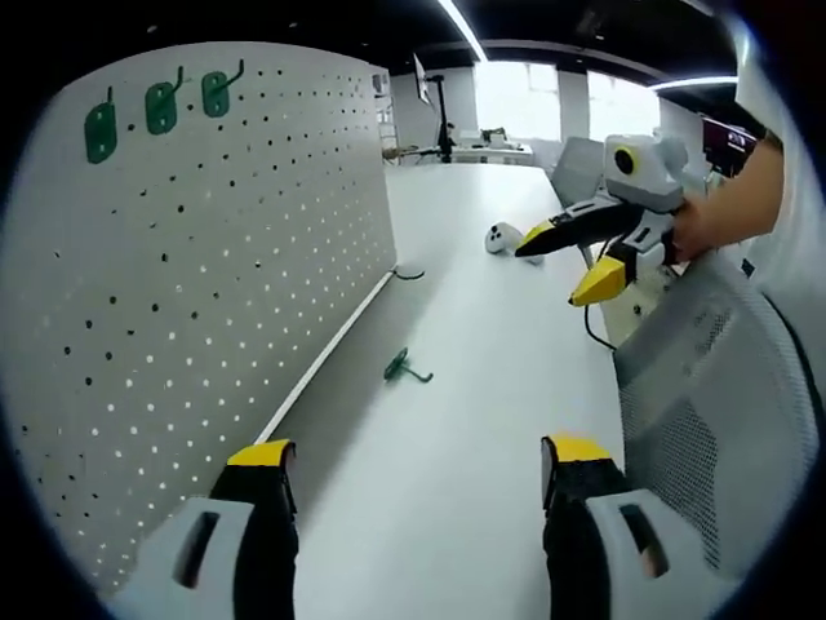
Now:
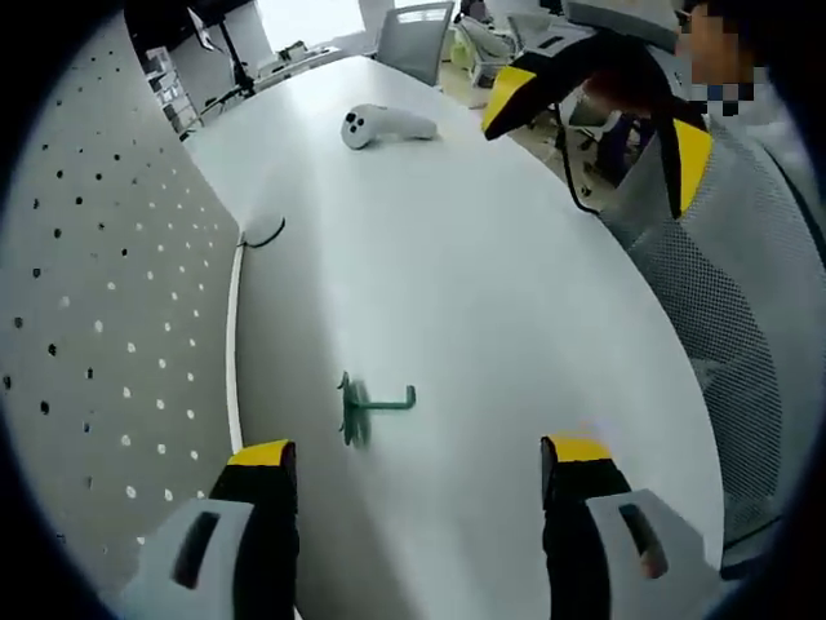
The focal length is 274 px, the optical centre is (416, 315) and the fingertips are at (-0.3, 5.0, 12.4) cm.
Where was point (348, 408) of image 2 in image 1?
[396, 364]
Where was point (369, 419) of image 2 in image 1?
[403, 375]
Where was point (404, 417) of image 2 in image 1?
[419, 384]
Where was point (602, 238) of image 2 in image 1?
[605, 367]
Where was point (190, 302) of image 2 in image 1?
[332, 286]
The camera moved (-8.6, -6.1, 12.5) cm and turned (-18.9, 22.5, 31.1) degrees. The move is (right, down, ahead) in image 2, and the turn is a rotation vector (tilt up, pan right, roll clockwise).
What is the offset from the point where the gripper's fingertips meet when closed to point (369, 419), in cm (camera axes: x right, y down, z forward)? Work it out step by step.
Match in image 1: (403, 375)
Lens distortion: small
Without the rotation = (403, 375) rotated by (18.9, -22.5, -31.1) degrees = (305, 316)
Disparity in y = 316 - 419 = -103 px
Pixels from centre = 316 - 315 = 1 px
Depth = (focal length * move down - pixels from centre * move ahead) / disparity = (274 * (-6.1) - 1 * 12.5) / (-103) = (-1671.4 - 12.5) / (-103) = -1683.9 / (-103) = 16.3 cm
Right of the camera: about -3.0 cm
Down from the camera: about 6.6 cm
From the fingertips = (right, down, depth) - fingertips = (-3.0, 6.6, 16.3) - (-0.3, 5.0, 12.4) = (-2.7, 1.6, 3.9) cm
Would closing now pinch that exact spot? no
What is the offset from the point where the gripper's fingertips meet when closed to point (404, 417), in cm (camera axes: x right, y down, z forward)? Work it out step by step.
Match in image 1: (419, 384)
Lens distortion: small
Without the rotation = (419, 384) rotated by (18.9, -22.5, -31.1) degrees = (325, 315)
Disparity in y = 315 - 417 = -102 px
Pixels from centre = 315 - 315 = 0 px
Depth = (focal length * move down - pixels from centre * move ahead) / disparity = (274 * (-6.1) - 0 * 12.5) / (-102) = (-1671.4 - 0) / (-102) = -1671.4 / (-102) = 16.4 cm
Right of the camera: about -0.8 cm
Down from the camera: about 6.4 cm
From the fingertips = (right, down, depth) - fingertips = (-0.8, 6.4, 16.4) - (-0.3, 5.0, 12.4) = (-0.5, 1.4, 4.0) cm
Would closing now pinch that exact spot? no
